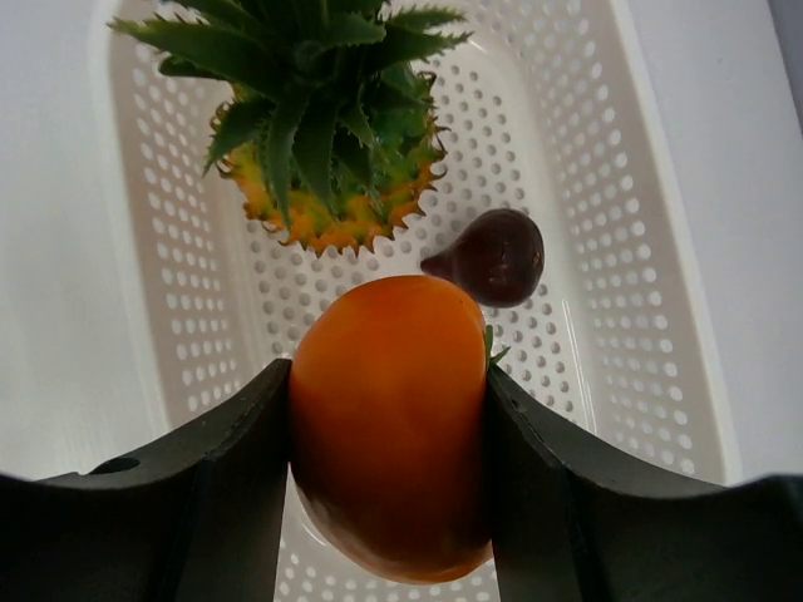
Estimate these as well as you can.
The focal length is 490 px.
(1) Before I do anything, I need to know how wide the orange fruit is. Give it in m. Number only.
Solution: 0.046
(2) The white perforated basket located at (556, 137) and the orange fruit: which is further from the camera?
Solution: white perforated basket
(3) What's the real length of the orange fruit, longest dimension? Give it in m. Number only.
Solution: 0.075
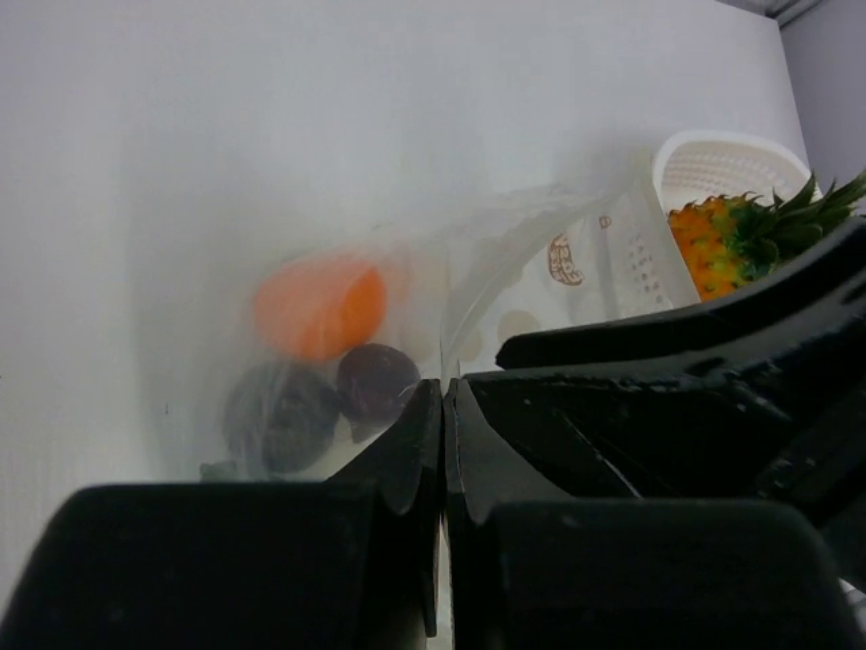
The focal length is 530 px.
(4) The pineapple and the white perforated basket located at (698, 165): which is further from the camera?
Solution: white perforated basket
